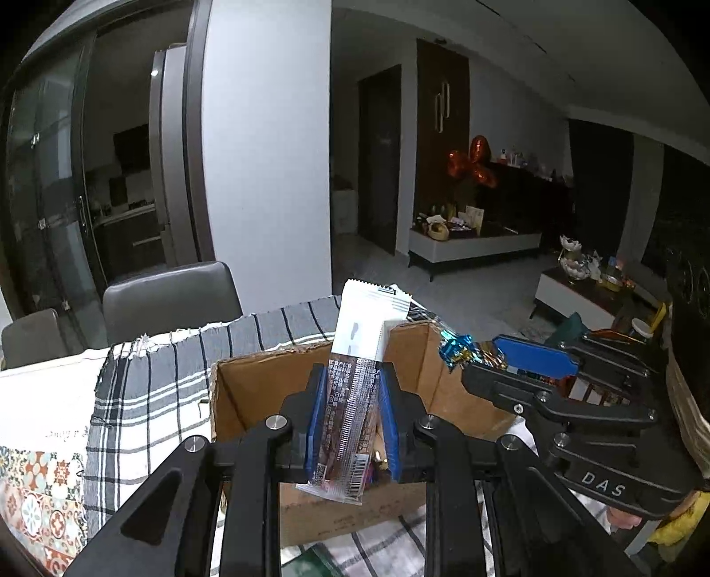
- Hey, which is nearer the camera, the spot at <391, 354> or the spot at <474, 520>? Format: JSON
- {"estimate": "spot at <474, 520>"}
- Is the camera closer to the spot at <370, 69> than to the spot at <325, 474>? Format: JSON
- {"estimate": false}
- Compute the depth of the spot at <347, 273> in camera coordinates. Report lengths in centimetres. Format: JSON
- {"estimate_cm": 249.9}
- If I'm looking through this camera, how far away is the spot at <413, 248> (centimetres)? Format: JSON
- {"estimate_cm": 250.3}
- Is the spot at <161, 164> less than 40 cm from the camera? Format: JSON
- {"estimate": false}
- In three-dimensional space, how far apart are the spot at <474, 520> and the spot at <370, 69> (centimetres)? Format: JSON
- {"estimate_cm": 357.9}
